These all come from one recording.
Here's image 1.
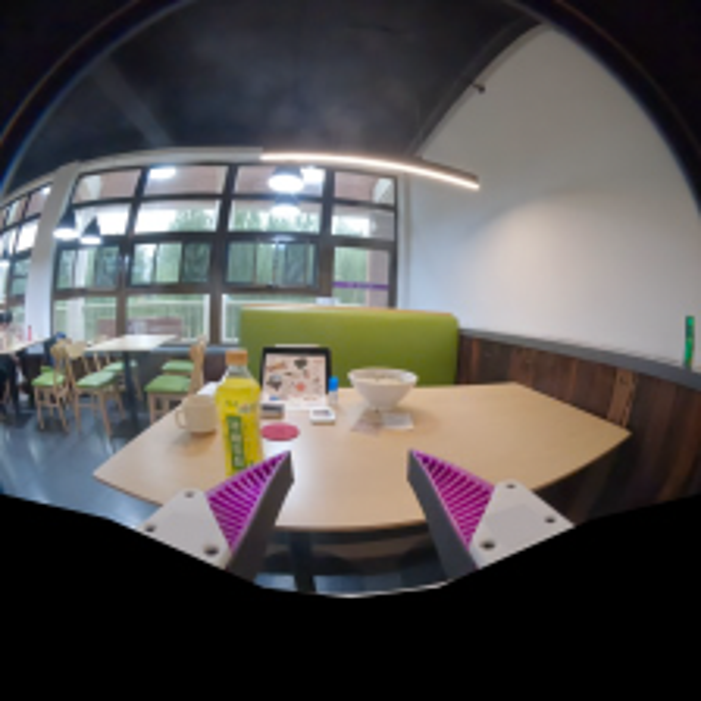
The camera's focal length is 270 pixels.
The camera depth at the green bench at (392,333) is 1.61 m.
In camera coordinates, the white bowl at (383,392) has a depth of 0.74 m.
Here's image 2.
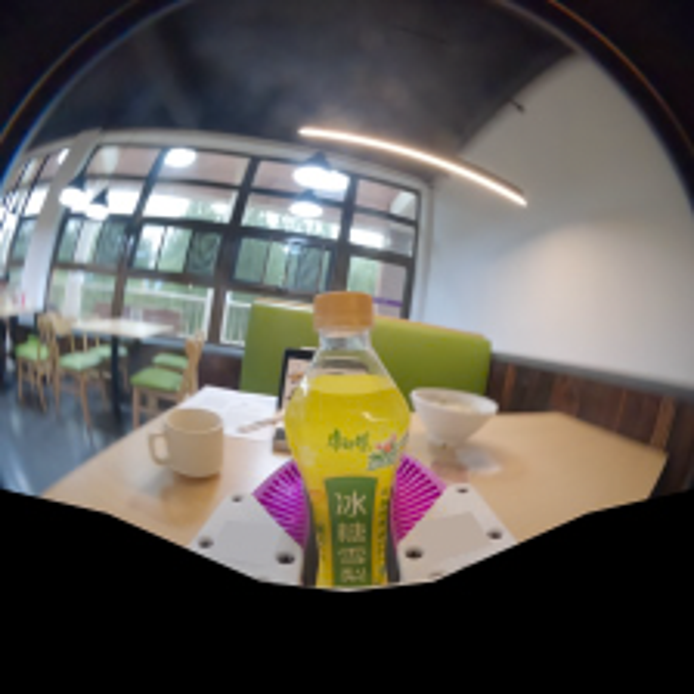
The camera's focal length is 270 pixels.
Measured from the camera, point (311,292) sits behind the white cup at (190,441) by 2.83 m.
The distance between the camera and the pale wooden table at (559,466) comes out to 0.40 m.
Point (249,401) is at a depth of 0.66 m.
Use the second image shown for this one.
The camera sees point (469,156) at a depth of 2.10 m.
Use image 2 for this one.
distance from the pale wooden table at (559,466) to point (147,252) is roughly 3.85 m
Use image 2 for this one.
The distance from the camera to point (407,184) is 3.12 m.
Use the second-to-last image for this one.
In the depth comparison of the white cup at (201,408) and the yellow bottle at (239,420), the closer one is the yellow bottle.
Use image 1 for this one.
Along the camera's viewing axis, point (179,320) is 2.93 m out.
